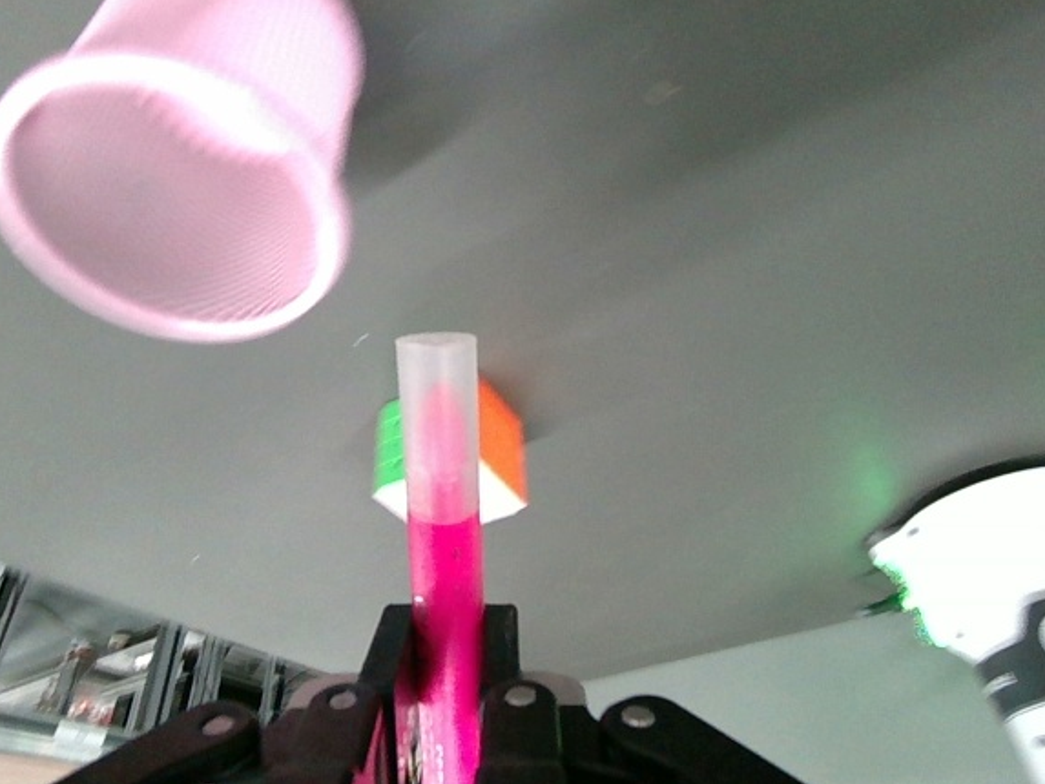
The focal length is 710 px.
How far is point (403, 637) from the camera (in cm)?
14.5
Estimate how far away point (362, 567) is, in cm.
57.4
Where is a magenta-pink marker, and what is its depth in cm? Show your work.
Pixel: (436, 363)
Edge pixels: (412, 587), (481, 583)
Size in the image = sqrt((481 - 412)^2 + (587 - 583)^2) = 69 px
Actual size: about 1.4 cm
Depth = focal length * actual size / size in the image = 710 * 1.4 / 69 = 14.4 cm
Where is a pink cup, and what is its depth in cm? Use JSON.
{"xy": [159, 163], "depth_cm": 24.1}
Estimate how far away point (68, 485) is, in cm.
46.3
